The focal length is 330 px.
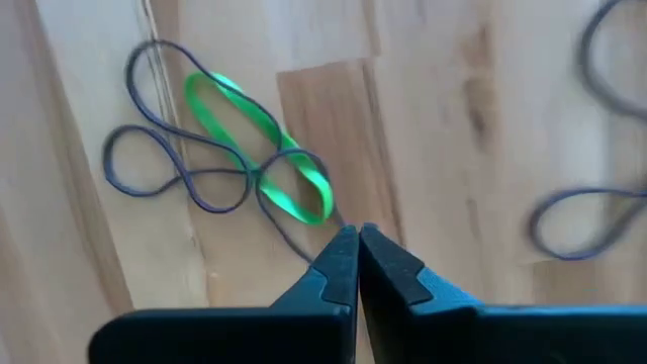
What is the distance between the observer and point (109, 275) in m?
0.151

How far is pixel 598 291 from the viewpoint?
15.1 centimetres

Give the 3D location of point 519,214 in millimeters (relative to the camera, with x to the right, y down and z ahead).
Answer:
(83, 15, 144)

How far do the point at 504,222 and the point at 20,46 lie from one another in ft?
0.705

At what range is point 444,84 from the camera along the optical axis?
0.133 meters

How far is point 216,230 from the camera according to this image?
14.6 centimetres

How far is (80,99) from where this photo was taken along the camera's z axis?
0.443ft

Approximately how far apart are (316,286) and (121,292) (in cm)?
13.3

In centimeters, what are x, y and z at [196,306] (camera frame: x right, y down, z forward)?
(-6.3, 5.9, 15.4)

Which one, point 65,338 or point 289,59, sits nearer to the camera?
point 289,59

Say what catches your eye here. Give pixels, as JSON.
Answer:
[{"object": "dark band", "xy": [162, 173]}, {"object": "green band", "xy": [265, 152]}]

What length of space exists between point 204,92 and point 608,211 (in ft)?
0.595

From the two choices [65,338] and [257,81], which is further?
[65,338]

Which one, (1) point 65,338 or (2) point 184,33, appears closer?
(2) point 184,33

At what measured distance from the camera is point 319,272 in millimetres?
70

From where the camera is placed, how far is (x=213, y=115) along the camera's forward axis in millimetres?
136

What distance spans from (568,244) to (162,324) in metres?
0.169

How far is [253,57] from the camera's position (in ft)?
0.432
